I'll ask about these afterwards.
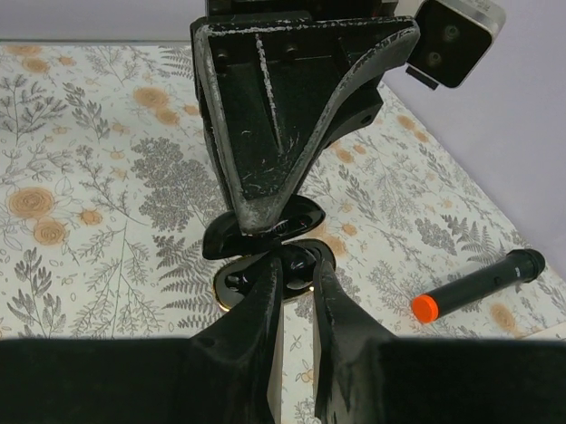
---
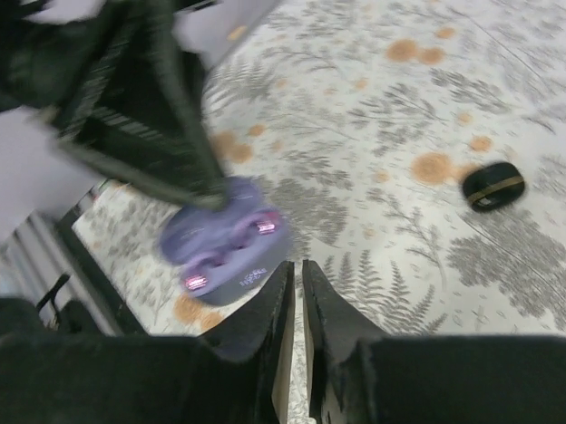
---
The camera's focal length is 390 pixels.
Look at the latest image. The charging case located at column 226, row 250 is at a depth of 20 cm.
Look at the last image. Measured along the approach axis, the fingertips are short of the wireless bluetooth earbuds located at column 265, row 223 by 5 cm.
